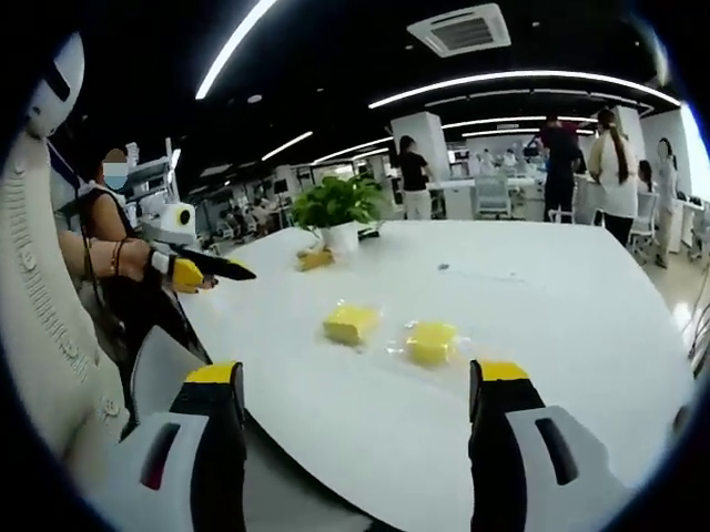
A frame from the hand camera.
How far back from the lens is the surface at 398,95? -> That's 3381 millimeters.
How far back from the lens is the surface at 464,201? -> That's 2932 millimeters.
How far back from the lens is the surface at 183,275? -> That's 210 millimeters.
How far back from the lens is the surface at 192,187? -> That's 4682 millimeters.
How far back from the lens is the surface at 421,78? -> That's 2933 millimeters.
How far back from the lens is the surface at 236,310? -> That's 654 millimeters.
